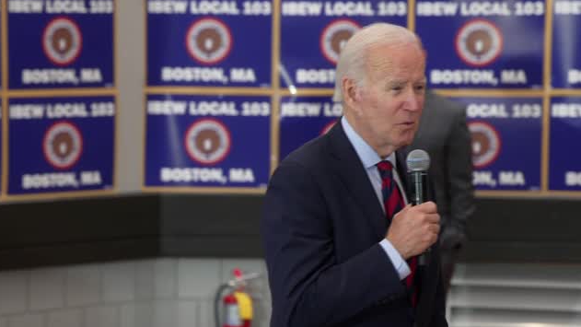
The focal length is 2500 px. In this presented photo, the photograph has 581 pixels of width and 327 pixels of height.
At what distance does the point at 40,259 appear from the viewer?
42.6 ft

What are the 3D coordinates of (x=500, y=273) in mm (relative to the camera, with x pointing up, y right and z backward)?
(-599, 1148, -13672)

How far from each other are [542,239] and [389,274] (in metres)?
7.93

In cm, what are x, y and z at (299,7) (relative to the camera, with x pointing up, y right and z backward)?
(83, 5, -1341)

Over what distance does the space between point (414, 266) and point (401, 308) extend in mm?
143

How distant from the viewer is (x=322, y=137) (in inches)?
238

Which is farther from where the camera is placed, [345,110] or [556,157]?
[556,157]

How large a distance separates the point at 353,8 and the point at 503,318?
1.93 metres

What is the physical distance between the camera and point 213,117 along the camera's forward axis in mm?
13562

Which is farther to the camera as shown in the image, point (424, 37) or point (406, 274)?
point (424, 37)

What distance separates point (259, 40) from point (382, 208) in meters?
7.64

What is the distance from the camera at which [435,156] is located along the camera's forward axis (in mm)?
11743

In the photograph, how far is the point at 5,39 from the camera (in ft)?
41.6

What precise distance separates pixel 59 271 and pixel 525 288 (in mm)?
2570

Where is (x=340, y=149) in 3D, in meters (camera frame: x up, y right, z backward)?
(0.03, 0.12, -5.99)

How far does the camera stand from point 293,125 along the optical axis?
532 inches

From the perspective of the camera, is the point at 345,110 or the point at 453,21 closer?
the point at 345,110

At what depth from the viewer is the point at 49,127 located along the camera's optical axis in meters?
13.0

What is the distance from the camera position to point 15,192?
42.2ft

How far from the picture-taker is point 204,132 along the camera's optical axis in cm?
1356

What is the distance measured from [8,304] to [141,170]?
115 centimetres
